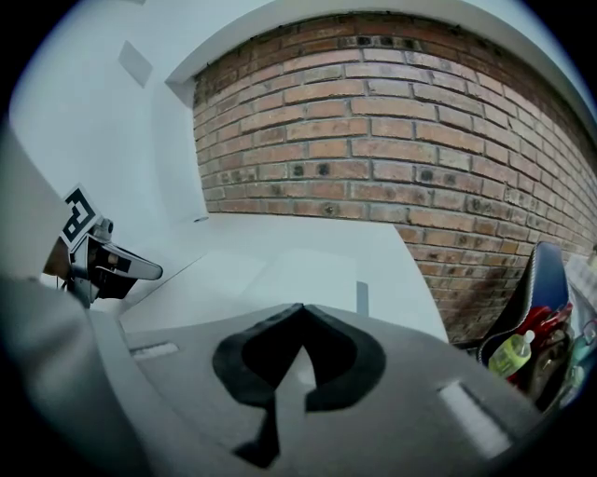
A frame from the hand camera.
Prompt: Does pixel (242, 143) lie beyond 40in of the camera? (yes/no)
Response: no

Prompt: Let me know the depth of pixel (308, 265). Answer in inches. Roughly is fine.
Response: 9in

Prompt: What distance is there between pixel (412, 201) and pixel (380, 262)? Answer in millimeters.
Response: 251mm

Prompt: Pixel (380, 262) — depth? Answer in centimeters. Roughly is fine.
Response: 22cm

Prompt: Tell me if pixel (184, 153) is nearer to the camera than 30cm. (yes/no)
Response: no

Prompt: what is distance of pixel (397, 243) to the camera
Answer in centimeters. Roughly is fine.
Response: 28cm

